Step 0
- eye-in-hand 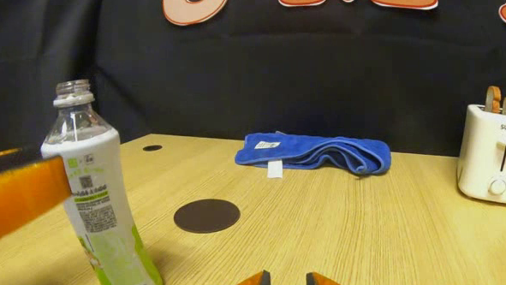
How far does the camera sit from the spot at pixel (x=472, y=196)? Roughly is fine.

0.35m

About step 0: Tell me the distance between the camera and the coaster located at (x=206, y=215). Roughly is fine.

0.39m

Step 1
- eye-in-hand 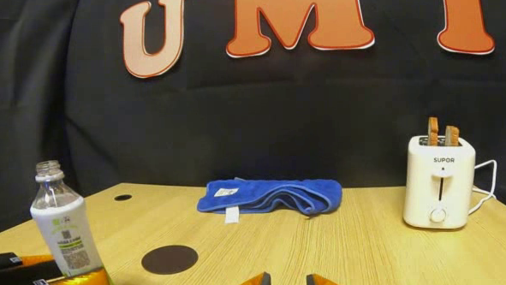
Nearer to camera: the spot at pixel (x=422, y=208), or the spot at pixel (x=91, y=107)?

the spot at pixel (x=422, y=208)

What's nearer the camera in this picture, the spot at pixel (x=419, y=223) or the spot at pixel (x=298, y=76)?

the spot at pixel (x=419, y=223)

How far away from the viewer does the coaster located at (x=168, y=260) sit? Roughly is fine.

0.41m

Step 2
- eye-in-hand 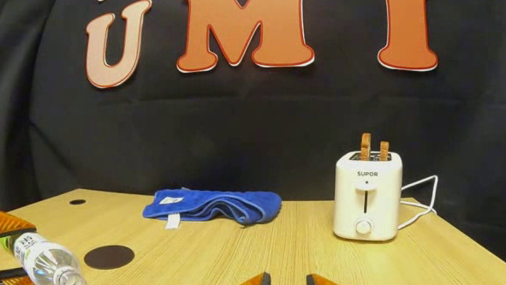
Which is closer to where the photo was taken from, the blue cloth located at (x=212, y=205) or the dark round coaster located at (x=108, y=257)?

the dark round coaster

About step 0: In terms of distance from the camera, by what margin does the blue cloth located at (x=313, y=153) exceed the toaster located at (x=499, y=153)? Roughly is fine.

0.30m

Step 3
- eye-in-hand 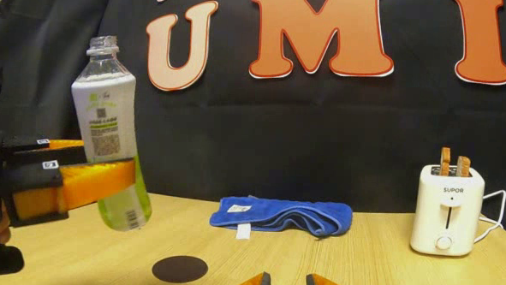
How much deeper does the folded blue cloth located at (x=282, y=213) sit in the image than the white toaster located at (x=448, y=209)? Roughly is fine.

0.27m

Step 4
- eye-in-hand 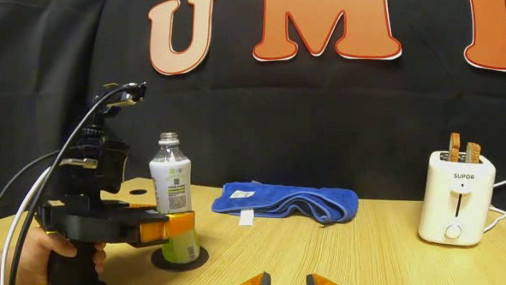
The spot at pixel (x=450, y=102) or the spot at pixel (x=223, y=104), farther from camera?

the spot at pixel (x=223, y=104)

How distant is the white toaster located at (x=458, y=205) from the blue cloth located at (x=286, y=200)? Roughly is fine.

0.38m

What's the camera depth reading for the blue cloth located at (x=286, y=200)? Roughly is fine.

0.62m

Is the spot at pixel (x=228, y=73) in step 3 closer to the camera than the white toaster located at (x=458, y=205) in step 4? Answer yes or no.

no

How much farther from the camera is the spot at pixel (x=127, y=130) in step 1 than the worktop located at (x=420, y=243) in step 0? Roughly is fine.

0.62m

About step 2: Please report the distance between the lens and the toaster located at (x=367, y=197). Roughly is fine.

0.44m

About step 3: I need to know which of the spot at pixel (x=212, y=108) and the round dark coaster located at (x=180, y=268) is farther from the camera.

the spot at pixel (x=212, y=108)

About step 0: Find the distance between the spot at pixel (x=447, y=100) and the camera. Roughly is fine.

0.51m

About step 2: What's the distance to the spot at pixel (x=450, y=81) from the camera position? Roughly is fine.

0.52m

